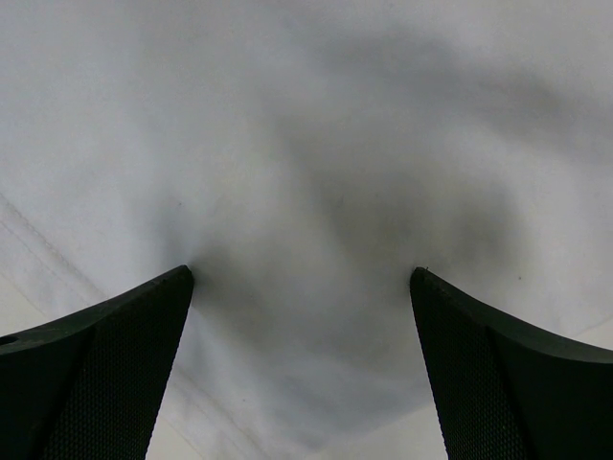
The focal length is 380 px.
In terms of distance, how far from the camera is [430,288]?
123mm

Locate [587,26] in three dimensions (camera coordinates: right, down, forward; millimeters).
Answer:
(84, -62, 115)

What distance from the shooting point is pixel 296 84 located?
12.3cm

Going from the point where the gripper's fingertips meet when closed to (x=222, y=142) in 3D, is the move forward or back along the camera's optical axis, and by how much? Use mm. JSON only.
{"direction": "back", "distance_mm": 19}

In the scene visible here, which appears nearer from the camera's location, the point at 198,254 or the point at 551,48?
the point at 551,48

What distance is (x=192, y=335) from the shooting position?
16.0 centimetres

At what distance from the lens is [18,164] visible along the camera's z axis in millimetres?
135

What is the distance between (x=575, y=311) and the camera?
15.2cm

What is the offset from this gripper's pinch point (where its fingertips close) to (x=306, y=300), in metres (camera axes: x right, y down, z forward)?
(0.002, 0.011, 0.003)

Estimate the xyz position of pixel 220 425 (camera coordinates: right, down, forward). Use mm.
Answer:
(-45, 96, 180)

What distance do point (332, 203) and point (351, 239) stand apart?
16 millimetres

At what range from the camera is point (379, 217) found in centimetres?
13.9

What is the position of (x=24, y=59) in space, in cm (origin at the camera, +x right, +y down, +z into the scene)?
(-9.5, -5.5, 12.2)

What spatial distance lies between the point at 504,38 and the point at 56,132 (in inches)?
6.01

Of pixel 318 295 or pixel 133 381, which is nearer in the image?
pixel 133 381

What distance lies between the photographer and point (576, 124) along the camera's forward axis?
0.125m

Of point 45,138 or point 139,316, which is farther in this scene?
point 45,138

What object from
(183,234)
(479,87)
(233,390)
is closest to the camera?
(479,87)

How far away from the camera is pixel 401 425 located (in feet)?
0.581

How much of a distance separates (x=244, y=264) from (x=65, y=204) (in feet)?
0.231

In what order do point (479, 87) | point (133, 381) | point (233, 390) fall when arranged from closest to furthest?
point (133, 381)
point (479, 87)
point (233, 390)

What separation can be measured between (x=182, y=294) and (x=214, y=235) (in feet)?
0.081

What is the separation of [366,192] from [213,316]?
0.267 ft

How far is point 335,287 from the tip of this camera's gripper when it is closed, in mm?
15

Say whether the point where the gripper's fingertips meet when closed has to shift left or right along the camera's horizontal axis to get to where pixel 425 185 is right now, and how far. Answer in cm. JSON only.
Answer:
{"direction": "right", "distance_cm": 4.5}

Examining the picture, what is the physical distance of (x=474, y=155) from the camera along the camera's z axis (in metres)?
0.130

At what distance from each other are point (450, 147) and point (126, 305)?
0.368 ft
